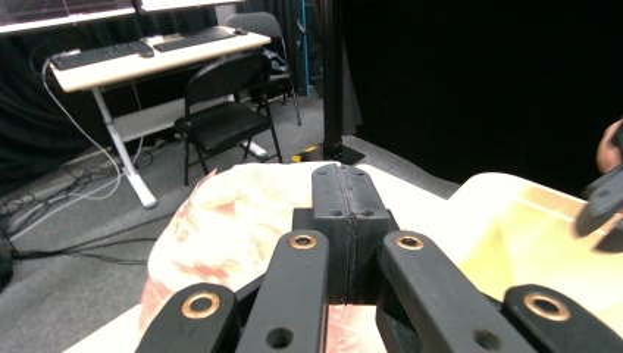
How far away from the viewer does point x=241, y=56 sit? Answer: approx. 53 inches
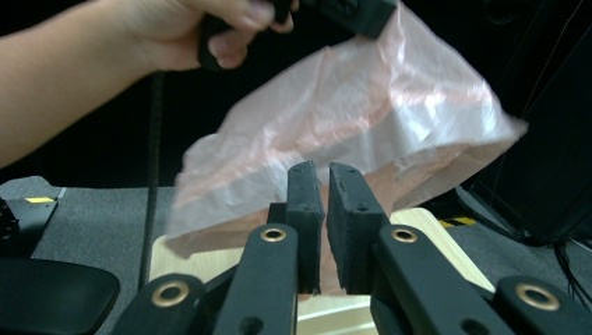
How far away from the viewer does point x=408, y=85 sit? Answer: approx. 6 inches
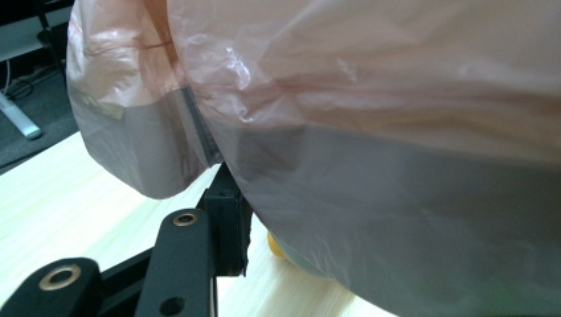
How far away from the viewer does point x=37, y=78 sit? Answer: approx. 72 inches
